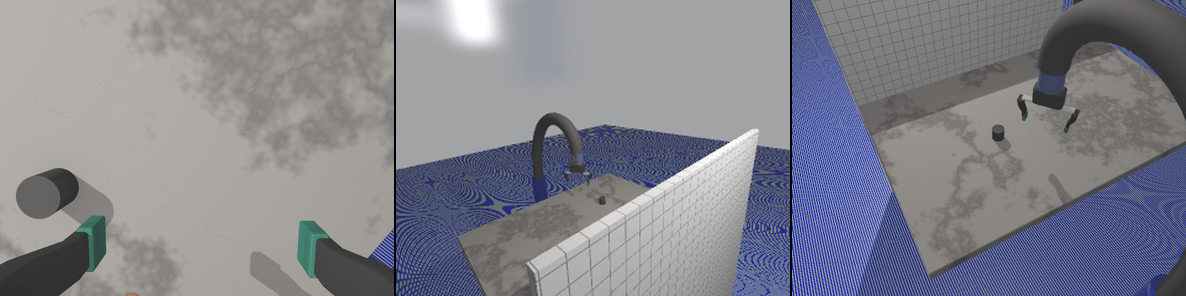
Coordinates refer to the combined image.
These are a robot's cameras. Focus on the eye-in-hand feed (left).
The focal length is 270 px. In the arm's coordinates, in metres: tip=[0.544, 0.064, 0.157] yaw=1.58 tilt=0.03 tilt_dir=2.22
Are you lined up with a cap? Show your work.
Cap: pixel (46, 193)
Spot straight below the gripper: (199, 187)
Gap right in the picture ≈ -0.112 m
Gap up in the picture ≈ 0.002 m
Picture right, in the arm's axes = (cos(yaw), sin(yaw)) = (cos(1.58), sin(1.58)) = (-0.009, 1.000)
Picture up, in the arm's axes = (-sin(yaw), cos(yaw)) = (-1.000, -0.009)
Move = gap right × picture right + gap up × picture up = -0.112 × (-0.009, 1.000) + 0.002 × (-1.000, -0.009) = (-0.001, -0.112) m
Target = tip + move = (0.544, 0.064) + (-0.001, -0.112) = (0.543, -0.048) m
Distance to move = √((-0.001)² + (-0.112)²) = 0.112 m
Lined up (within 0.02 m)? 0.112 ≥ 0.02, so no
